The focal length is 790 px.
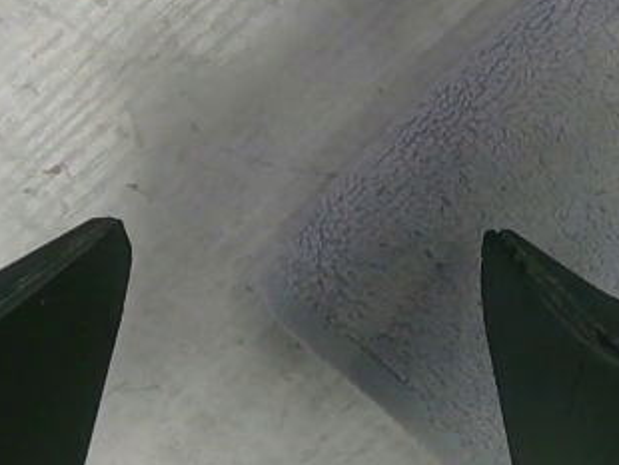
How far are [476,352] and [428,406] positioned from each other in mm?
17

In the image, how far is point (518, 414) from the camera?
123 millimetres

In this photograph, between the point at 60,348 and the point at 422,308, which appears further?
the point at 422,308

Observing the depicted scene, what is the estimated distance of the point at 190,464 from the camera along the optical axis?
19.0cm

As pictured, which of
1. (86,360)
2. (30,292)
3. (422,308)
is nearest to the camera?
(30,292)

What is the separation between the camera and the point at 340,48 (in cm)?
16.0

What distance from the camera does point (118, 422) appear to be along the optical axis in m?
0.186

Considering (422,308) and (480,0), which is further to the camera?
(422,308)

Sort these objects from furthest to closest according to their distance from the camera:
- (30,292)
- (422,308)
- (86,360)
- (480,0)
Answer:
(422,308), (480,0), (86,360), (30,292)

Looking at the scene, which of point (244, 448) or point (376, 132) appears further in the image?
point (244, 448)

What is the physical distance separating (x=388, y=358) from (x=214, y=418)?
0.139 ft

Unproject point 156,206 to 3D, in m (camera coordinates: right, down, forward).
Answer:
(-0.033, -0.006, 0.171)

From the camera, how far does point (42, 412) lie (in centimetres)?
11.3

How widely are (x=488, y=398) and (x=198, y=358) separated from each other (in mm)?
67

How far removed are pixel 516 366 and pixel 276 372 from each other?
7.2 centimetres

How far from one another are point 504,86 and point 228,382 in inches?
3.55

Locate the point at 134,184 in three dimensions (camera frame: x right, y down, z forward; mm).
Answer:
(-37, -10, 169)

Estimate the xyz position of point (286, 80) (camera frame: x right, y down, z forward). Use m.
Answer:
(-0.005, -0.032, 0.162)

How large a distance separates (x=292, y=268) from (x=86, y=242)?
54 millimetres

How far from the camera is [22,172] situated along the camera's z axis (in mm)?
168

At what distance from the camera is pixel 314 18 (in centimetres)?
15.8

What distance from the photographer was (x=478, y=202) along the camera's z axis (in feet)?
0.561

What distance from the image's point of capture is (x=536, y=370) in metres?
0.112
